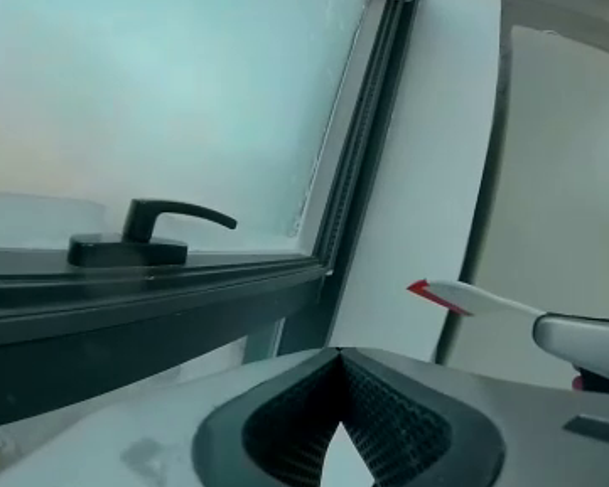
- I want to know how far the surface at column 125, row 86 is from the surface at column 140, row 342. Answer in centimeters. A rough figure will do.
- 24 cm
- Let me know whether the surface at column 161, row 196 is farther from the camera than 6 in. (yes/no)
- Yes
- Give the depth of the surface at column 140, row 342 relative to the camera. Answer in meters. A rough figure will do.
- 0.22 m
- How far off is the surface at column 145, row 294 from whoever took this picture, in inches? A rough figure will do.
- 9 in
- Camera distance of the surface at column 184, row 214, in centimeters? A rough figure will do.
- 29 cm
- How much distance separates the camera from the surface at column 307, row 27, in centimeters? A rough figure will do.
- 37 cm
